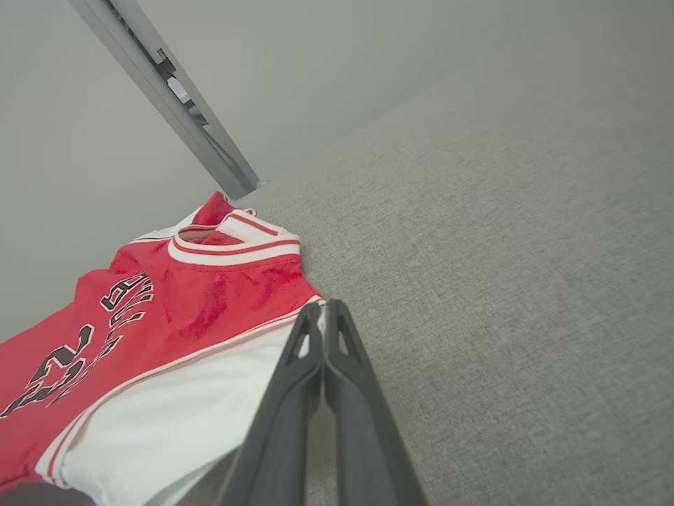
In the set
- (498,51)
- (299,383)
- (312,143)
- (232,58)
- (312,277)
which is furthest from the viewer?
(312,143)

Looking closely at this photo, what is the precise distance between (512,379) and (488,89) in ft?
0.846

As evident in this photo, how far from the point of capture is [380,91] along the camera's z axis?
61.6cm

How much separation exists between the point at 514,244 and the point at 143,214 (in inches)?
25.67

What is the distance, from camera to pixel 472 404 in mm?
151

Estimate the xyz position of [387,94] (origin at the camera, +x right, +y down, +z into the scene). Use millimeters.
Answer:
(85, -271, 621)

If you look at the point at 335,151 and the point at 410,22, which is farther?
the point at 410,22

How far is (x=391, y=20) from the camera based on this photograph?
0.556 m

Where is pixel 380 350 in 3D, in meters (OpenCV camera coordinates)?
(0.023, 0.052, 0.183)

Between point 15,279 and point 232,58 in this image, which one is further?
point 15,279

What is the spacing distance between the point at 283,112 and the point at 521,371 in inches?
22.29

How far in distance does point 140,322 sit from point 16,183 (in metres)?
0.547

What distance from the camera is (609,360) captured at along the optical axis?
0.143 metres

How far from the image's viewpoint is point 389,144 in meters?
0.321

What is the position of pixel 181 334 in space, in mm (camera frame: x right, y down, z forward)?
(-102, 53, 218)

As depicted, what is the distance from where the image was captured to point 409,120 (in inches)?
13.22

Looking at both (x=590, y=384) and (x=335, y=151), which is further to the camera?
(x=335, y=151)

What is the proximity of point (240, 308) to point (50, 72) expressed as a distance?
54.6cm

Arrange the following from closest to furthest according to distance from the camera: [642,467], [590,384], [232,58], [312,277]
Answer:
[642,467]
[590,384]
[312,277]
[232,58]

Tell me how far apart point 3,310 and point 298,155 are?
0.744m

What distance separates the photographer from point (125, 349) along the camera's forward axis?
230 mm

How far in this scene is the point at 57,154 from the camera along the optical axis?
56.1cm

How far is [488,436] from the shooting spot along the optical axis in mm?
141
